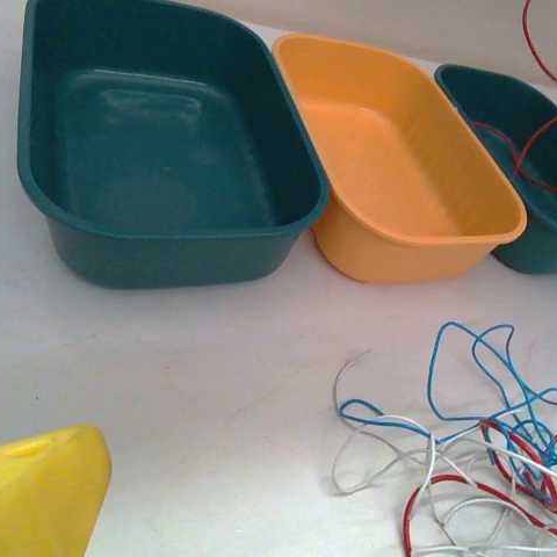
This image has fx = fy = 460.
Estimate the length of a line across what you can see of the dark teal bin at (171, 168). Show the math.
Physical span ≈ 16.3 cm
Edges: (19, 143), (311, 143)
Apparent span = 311 − 19 = 292 px
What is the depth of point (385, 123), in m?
0.471
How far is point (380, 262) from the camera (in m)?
0.306
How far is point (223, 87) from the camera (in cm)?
40.1
